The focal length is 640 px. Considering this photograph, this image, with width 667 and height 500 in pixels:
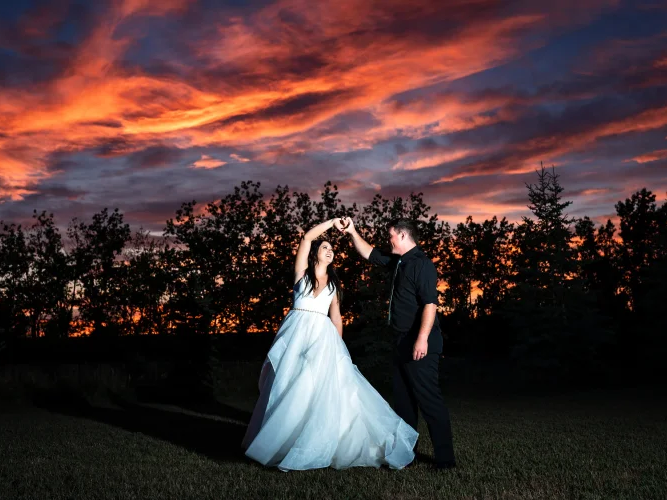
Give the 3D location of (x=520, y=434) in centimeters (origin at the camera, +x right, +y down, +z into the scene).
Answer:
(284, 281, 970)

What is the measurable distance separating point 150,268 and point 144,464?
1593 inches

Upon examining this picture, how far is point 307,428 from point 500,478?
201 centimetres

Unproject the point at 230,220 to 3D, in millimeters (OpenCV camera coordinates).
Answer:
(-6987, -2000, 43400)

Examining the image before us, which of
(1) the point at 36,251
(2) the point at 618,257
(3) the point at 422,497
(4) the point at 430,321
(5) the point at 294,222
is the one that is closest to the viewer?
(3) the point at 422,497

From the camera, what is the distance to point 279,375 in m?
7.11

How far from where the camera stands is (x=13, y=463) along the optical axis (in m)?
7.42

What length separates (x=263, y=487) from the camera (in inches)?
233

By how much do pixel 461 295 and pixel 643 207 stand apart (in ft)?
74.3

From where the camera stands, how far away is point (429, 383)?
22.3 feet

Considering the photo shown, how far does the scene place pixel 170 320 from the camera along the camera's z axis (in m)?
18.9

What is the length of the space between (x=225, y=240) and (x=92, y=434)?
108 ft

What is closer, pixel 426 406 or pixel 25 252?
pixel 426 406

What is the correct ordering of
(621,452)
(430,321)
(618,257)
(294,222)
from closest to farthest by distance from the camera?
(430,321)
(621,452)
(294,222)
(618,257)

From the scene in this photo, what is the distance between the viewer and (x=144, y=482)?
632 centimetres

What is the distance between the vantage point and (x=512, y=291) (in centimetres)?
2925

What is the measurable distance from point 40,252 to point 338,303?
1879 inches

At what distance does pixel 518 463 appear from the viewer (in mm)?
7156

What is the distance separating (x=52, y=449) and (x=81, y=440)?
75cm

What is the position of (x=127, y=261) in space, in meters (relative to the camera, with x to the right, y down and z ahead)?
(-16.04, 0.90, 49.88)

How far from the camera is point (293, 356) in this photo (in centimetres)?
717
